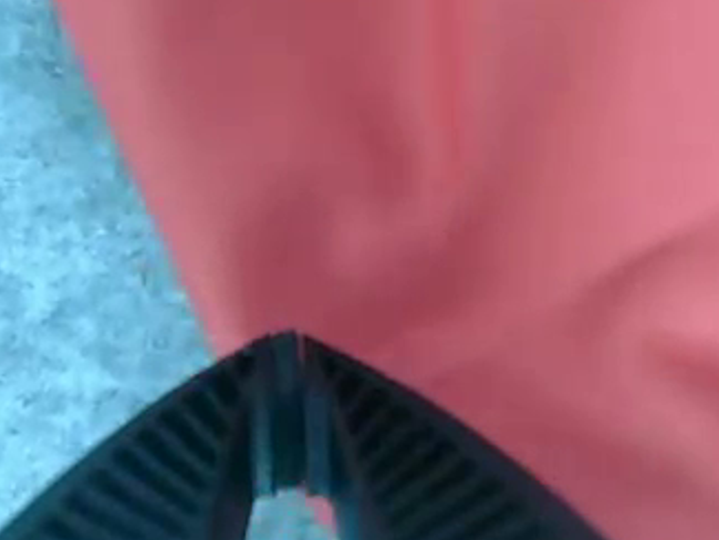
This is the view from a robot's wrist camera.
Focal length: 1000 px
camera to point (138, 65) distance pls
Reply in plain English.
12.0 centimeters, roughly.
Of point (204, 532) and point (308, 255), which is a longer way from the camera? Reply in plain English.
Point (308, 255) is farther.
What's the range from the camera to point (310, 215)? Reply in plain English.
Approximately 12.3 centimeters.
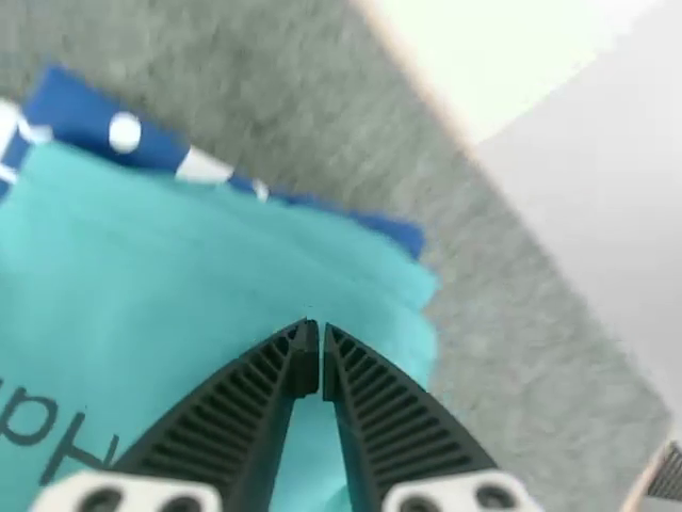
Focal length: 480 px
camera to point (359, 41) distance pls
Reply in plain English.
23.3 centimeters, roughly.
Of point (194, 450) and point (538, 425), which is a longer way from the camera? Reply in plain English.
Point (538, 425) is farther.
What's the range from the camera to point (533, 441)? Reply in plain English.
Approximately 23.2 centimeters.
